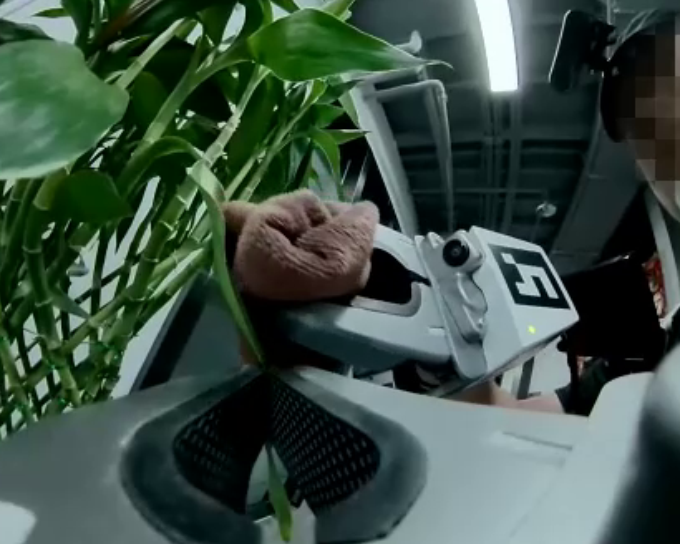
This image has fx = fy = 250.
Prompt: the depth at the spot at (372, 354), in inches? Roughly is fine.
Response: Somewhere near 5 inches.

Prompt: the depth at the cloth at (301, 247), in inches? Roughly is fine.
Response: Somewhere near 3 inches.

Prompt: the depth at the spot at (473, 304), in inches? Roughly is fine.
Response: Somewhere near 6 inches.

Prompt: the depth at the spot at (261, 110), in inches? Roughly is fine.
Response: Somewhere near 10 inches.

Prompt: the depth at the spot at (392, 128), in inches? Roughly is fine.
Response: Somewhere near 85 inches.

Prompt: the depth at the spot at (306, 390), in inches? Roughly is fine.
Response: Somewhere near 3 inches.

